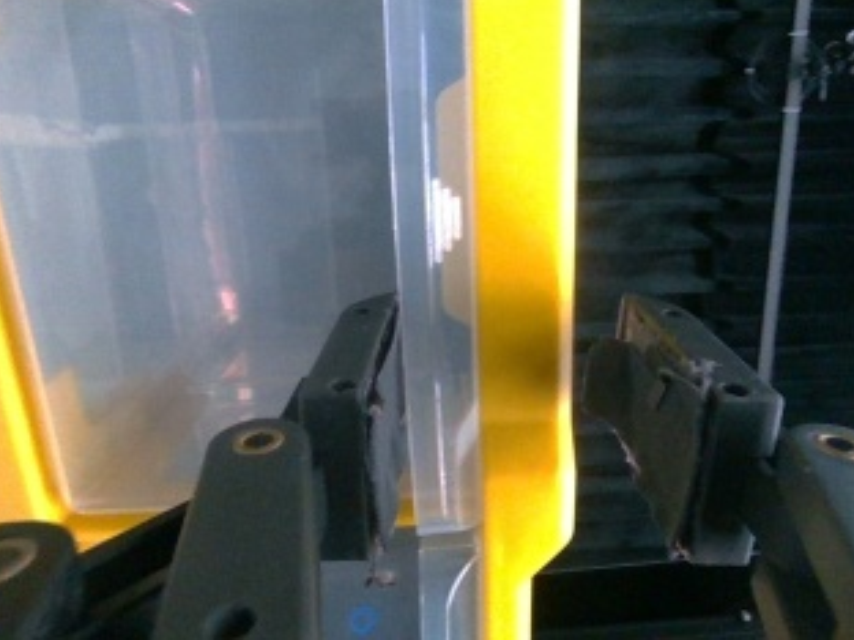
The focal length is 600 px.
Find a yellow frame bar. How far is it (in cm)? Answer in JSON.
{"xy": [526, 15], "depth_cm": 9.1}
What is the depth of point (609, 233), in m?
2.103
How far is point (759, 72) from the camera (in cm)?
200.4
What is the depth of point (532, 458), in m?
0.110
